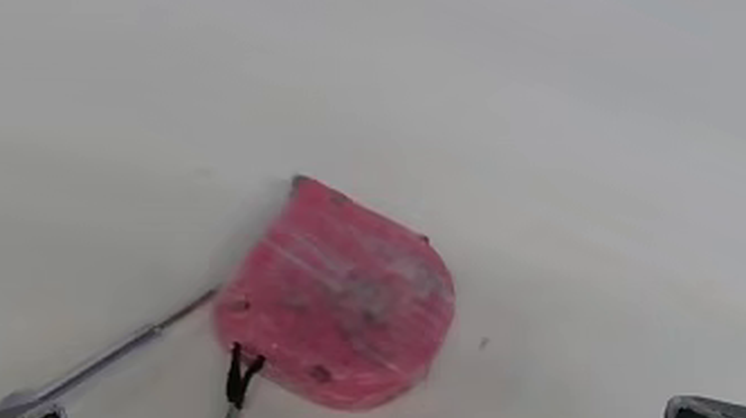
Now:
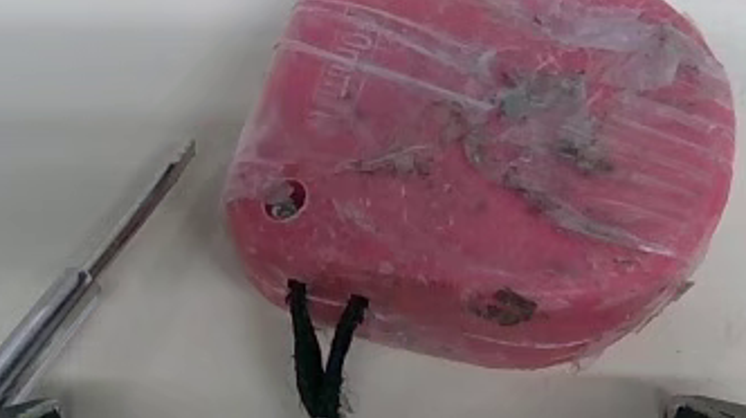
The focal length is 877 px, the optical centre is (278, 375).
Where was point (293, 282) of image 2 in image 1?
[236, 342]
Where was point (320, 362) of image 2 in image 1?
[238, 377]
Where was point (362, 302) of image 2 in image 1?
[263, 358]
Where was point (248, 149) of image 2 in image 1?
[231, 282]
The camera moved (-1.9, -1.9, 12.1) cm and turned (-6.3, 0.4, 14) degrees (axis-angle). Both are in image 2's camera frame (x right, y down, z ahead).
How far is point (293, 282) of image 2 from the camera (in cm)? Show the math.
Match in image 1: (236, 342)
Lens distortion: small
With the camera's turn undone = (236, 342) rotated by (6.3, -0.4, -14) degrees = (211, 258)
Parallax in x = 211 − 293 = -82 px
Pixels from centre = 211 − 278 = -67 px
Depth = (focal length × move right − pixels from centre × move ahead) / parallax = (877 × (-1.9) − (-67) × 12.1) / (-82) = (-1666.3 − (-810.7)) / (-82) = -855.6 / (-82) = 10.4 cm
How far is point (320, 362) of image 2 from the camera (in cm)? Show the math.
Match in image 1: (238, 377)
Lens distortion: small
With the camera's turn undone = (238, 377) rotated by (6.3, -0.4, -14) degrees = (222, 292)
Parallax in x = 222 − 320 = -98 px
Pixels from centre = 222 − 278 = -56 px
Depth = (focal length × move right − pixels from centre × move ahead) / parallax = (877 × (-1.9) − (-56) × 12.1) / (-98) = (-1666.3 − (-677.6)) / (-98) = -988.7 / (-98) = 10.1 cm
